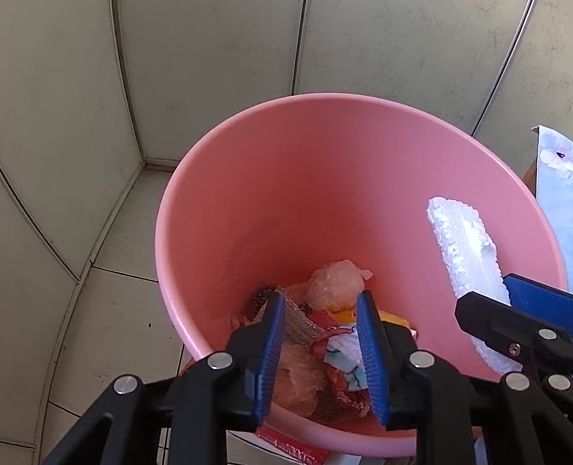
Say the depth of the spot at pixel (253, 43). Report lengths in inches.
about 19.8 inches
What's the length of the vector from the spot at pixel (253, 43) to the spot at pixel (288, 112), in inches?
about 15.8 inches
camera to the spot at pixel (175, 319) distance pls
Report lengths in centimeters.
about 10.6 centimeters
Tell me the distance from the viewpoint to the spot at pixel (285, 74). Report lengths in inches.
about 21.5 inches
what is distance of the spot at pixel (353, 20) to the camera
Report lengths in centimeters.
about 44.4 centimeters
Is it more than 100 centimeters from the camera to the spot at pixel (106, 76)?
no
